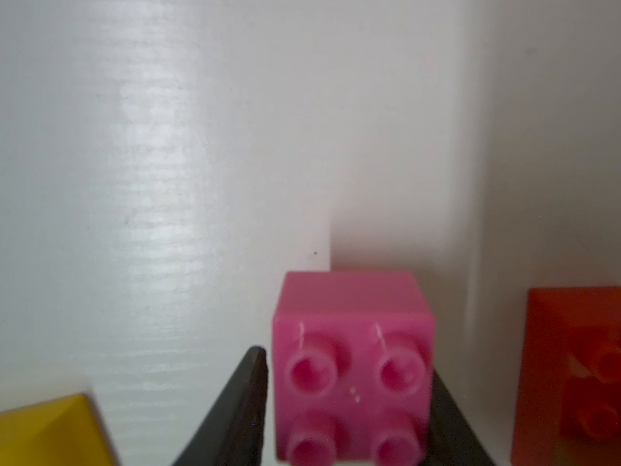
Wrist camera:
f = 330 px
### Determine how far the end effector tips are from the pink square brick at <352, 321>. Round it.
4 centimeters

